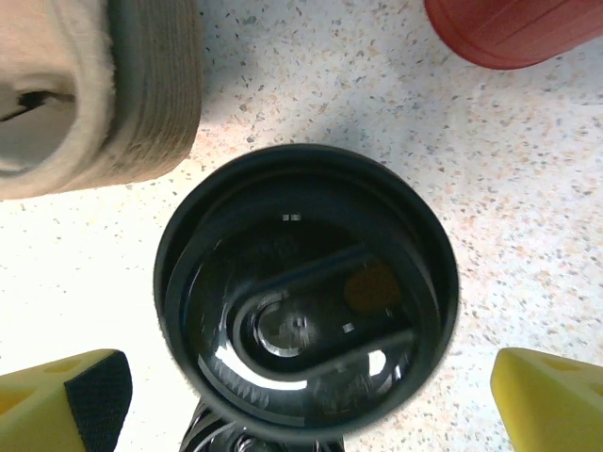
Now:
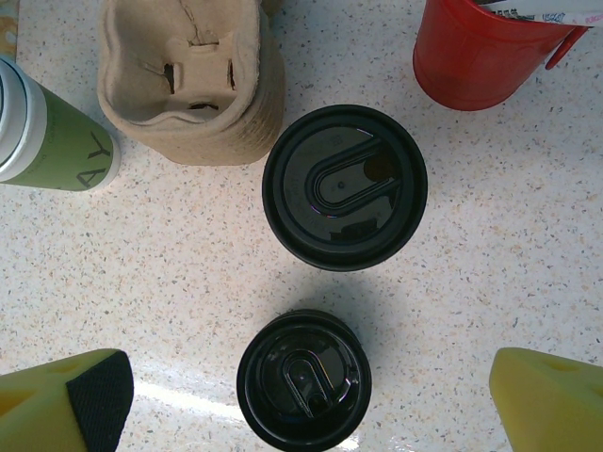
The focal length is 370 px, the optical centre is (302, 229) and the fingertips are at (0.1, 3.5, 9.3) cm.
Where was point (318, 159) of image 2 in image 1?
[253, 279]
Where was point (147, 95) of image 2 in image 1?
out of view
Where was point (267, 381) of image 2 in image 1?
out of view
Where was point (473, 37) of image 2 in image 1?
out of view
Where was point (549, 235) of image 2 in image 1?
[589, 258]
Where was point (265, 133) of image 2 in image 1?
[167, 146]
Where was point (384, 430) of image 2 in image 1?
out of view
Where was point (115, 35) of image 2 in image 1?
out of view
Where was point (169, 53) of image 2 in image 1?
out of view
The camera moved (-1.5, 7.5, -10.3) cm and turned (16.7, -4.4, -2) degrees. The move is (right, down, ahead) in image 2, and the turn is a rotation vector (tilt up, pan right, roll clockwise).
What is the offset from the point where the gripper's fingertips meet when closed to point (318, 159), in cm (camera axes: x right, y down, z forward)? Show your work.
Match in image 1: (253, 279)
Lens distortion: small
Corrected for the turn = (253, 279) rotated by (-16.7, 4.4, 2) degrees = (275, 394)
Parallax in y = 394 - 159 = 235 px
Pixels from centre = 394 - 229 = 165 px
Depth = (focal length × move down - pixels from centre × move ahead) / parallax = (370 × 7.5 - 165 × (-10.3)) / 235 = (2775 - (-1699.5)) / 235 = 4474.5 / 235 = 19.0 cm
Right of the camera = (x - centre x) × depth / focal length = (318 - 302) × 19.0 / 370 = 0.8 cm
Down from the camera = (y - centre y) × depth / focal length = (159 - 229) × 19.0 / 370 = -3.6 cm
Offset = (right, down, depth) - fingertips = (0.8, -3.6, 19.0) - (0.1, 3.5, 9.3) = (0.7, -7.1, 9.7) cm
Would closing now pinch that exact spot? no
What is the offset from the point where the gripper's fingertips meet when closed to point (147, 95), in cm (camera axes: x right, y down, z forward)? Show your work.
Match in image 1: out of view, so can't triangulate
Depth ≈ 24.5 cm
Right of the camera ≈ -10.4 cm
Down from the camera ≈ -9.0 cm
Offset = (right, down, depth) - fingertips = (-10.4, -9.0, 24.5) - (0.1, 3.5, 9.3) = (-10.5, -12.5, 15.2) cm
Would closing now pinch that exact spot? no
